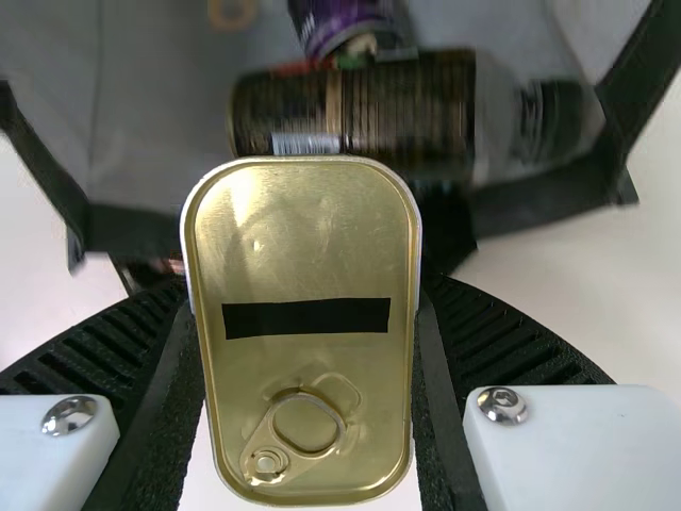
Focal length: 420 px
**Question:** At what distance from the camera does the spot at pixel (319,260) appear? Answer in cm.
**Answer:** 9.9 cm

**Question:** At what distance from the camera does the spot at pixel (197,257) appear? Answer in cm.
**Answer:** 9.8 cm

**Question:** At what distance from the camera does the SPAM tin at (303,250) appear? Answer in cm.
**Answer:** 9.9 cm

**Question:** At what distance from the camera does the can at (339,22) appear? Answer in cm.
**Answer:** 21.0 cm

**Question:** At what distance from the camera does the spot at pixel (273,199) appear? Answer in cm.
**Answer:** 9.6 cm

**Question:** At what distance from the camera does the spot at pixel (29,371) appear? Answer in cm.
**Answer:** 7.5 cm

**Question:** From this vantage point, how far off is the spot at pixel (618,412)? Answer in cm.
**Answer:** 6.0 cm

